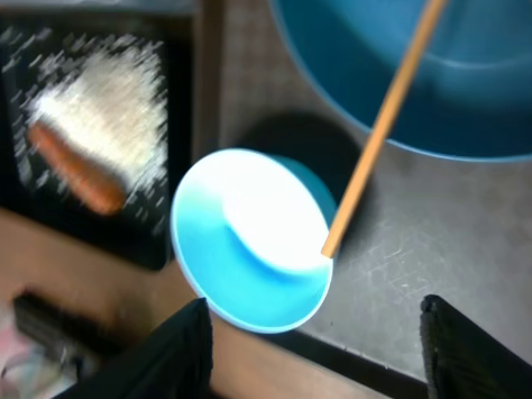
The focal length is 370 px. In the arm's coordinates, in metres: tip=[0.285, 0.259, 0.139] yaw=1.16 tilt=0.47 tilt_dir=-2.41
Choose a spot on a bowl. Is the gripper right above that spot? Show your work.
Bowl: pixel (253, 203)
Spot straight below the gripper: (411, 200)
Offset right in the picture ~ -0.114 m
Offset up in the picture ~ -0.015 m
Picture right, in the arm's axes = (cos(yaw), sin(yaw)) = (cos(1.16), sin(1.16)) = (0.399, 0.917)
Picture up, in the arm's axes = (-sin(yaw), cos(yaw)) = (-0.917, 0.399)
Move = offset right * picture right + offset up * picture up = -0.114 * (0.399, 0.917) + (-0.015) * (-0.917, 0.399) = (-0.032, -0.111) m
New position = tip + move = (0.285, 0.259) + (-0.032, -0.111) = (0.253, 0.148) m
Distance to move = sqrt((-0.032)**2 + (-0.111)**2) = 0.116 m
Lined up (within 0.02 m)? 0.116 >= 0.02, so no
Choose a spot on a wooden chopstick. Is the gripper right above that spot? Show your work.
Wooden chopstick: pixel (395, 96)
Spot straight below the gripper: (411, 200)
Offset right in the picture ~ 0.000 m
Offset up in the picture ~ 0.061 m
Picture right, in the arm's axes = (cos(yaw), sin(yaw)) = (cos(1.16), sin(1.16)) = (0.399, 0.917)
Picture up, in the arm's axes = (-sin(yaw), cos(yaw)) = (-0.917, 0.399)
Move = offset right * picture right + offset up * picture up = 0.000 * (0.399, 0.917) + 0.061 * (-0.917, 0.399) = (-0.056, 0.024) m
New position = tip + move = (0.285, 0.259) + (-0.056, 0.024) = (0.229, 0.283) m
Distance to move = sqrt((-0.056)**2 + 0.024**2) = 0.061 m
Lined up (within 0.02 m)? 0.061 >= 0.02, so no
